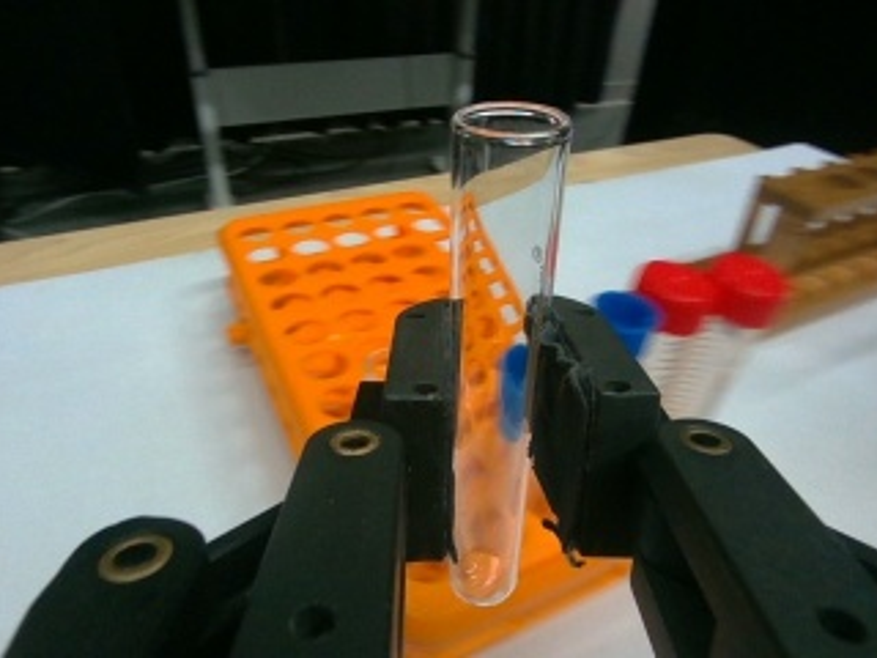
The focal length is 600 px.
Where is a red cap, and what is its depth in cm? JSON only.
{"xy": [675, 283], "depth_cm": 14.9}
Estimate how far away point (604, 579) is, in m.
0.202
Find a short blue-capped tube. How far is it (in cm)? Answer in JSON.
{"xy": [628, 311], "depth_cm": 14.3}
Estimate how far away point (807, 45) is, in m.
1.075
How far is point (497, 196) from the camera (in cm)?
7.5
